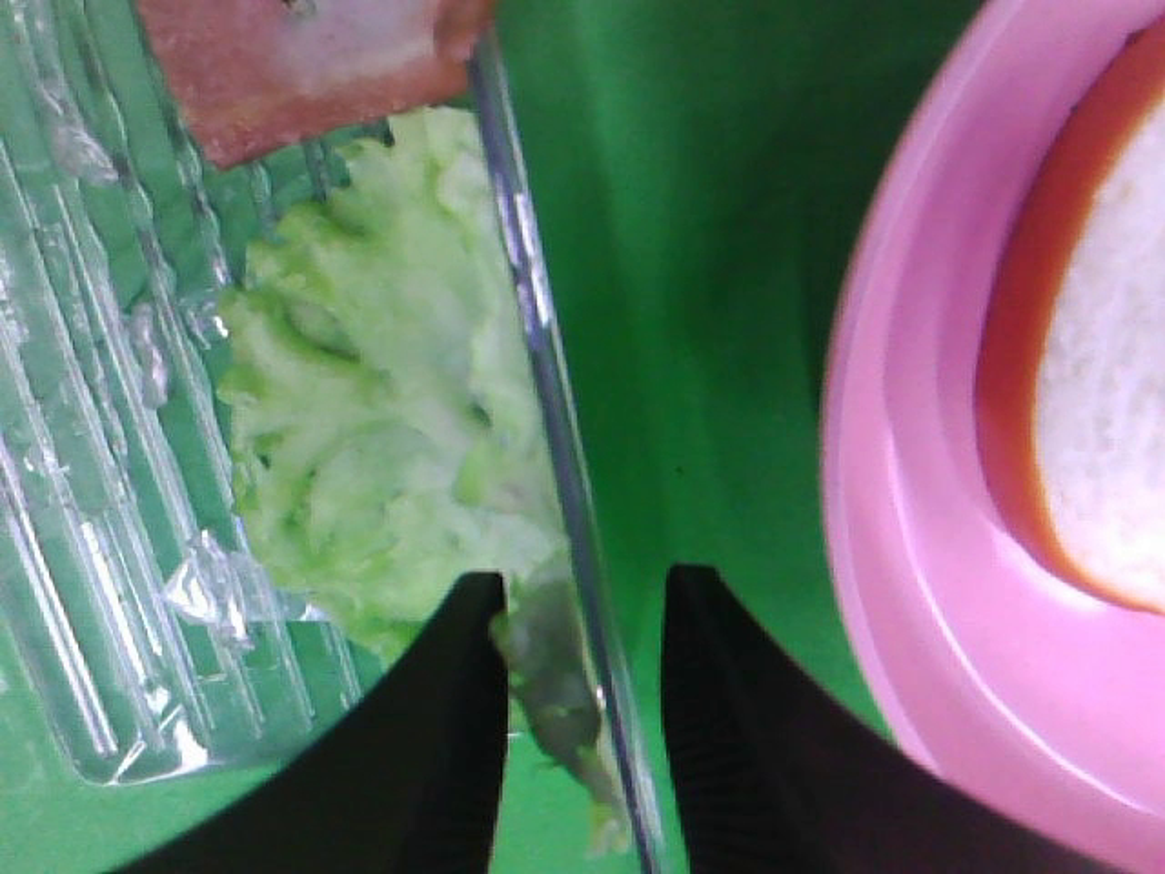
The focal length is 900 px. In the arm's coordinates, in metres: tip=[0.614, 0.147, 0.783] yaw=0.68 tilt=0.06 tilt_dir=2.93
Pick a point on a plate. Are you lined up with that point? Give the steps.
Plate: pixel (1013, 681)
Where the gripper would land: (584, 486)
Error right in the image ≈ 0.077 m
Error up in the image ≈ -0.029 m
Image right, in the arm's axes = (cos(yaw), sin(yaw)) = (cos(0.68), sin(0.68)) = (0.778, 0.629)
Image up, in the arm's axes = (-sin(yaw), cos(yaw)) = (-0.629, 0.778)
Move = error right × image right + error up × image up = 0.077 × (0.778, 0.629) + (-0.029) × (-0.629, 0.778) = (0.078, 0.026) m
Goal = tip + move = (0.614, 0.147) + (0.078, 0.026) = (0.692, 0.173) m
Distance to move = √(0.078² + 0.026²) = 0.082 m
Lined up (within 0.02 m)? 0.082 ≥ 0.02, so no
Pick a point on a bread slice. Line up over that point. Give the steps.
Bread slice: pixel (1069, 381)
Where the gripper would land: (584, 486)
Error right in the image ≈ 0.072 m
Error up in the image ≈ 0.030 m
Image right, in the arm's axes = (cos(yaw), sin(yaw)) = (cos(0.68), sin(0.68)) = (0.778, 0.629)
Image up, in the arm's axes = (-sin(yaw), cos(yaw)) = (-0.629, 0.778)
Move = error right × image right + error up × image up = 0.072 × (0.778, 0.629) + 0.030 × (-0.629, 0.778) = (0.037, 0.069) m
Goal = tip + move = (0.614, 0.147) + (0.037, 0.069) = (0.651, 0.216) m
Distance to move = √(0.037² + 0.069²) = 0.078 m
Lined up before the move (within 0.02 m)? 0.078 ≥ 0.02, so no
